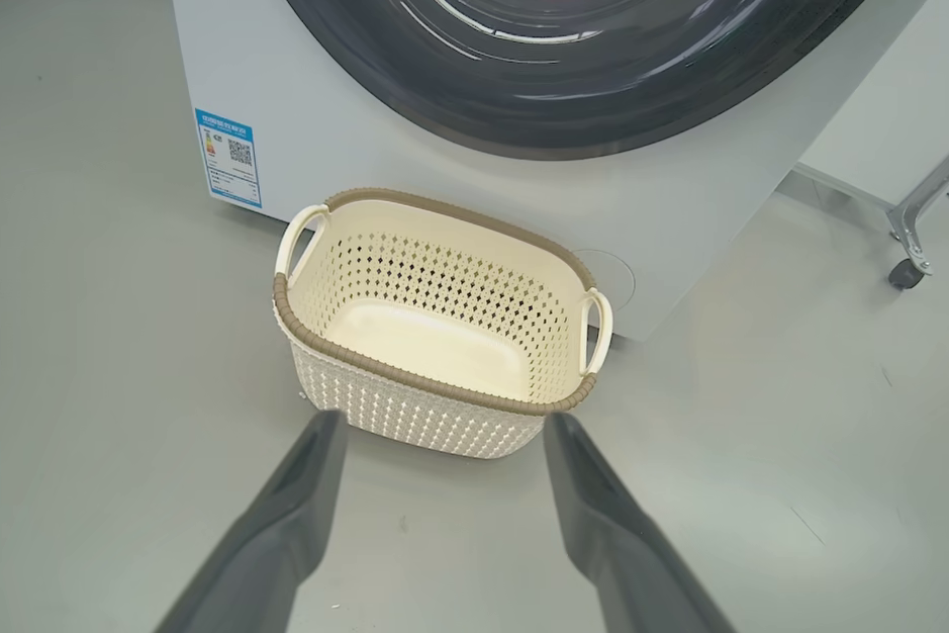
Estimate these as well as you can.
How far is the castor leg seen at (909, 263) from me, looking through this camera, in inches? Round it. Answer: 38 in.
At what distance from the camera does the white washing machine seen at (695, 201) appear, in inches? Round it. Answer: 19 in.
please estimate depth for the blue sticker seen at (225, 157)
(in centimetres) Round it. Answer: 56 cm.
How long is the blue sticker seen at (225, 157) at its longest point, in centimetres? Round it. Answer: 10 cm.
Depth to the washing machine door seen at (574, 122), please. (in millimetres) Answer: 400 mm.
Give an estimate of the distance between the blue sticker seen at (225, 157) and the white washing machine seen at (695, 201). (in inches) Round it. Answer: 20 in.
